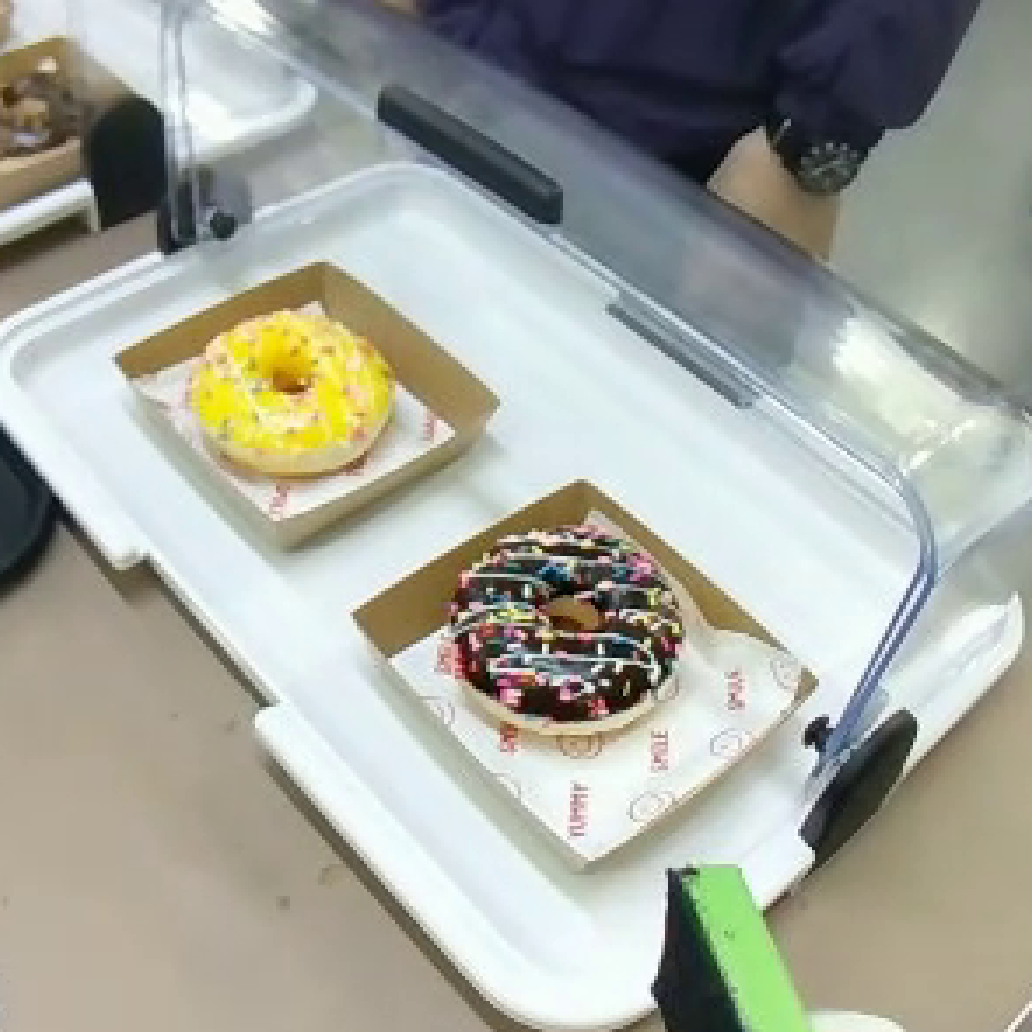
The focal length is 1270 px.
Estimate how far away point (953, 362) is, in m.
0.404
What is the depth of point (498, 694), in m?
0.480
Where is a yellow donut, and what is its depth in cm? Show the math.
Location: (288, 390)
Endpoints: (194, 393), (390, 393)
Size in the image = 390 - 194 = 196 px
Real size ~ 9.1 cm
Distance from the camera = focal length * real size / size in the image = 1270 * 9.1 / 196 = 59.0 cm
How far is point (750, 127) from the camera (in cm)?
83.8
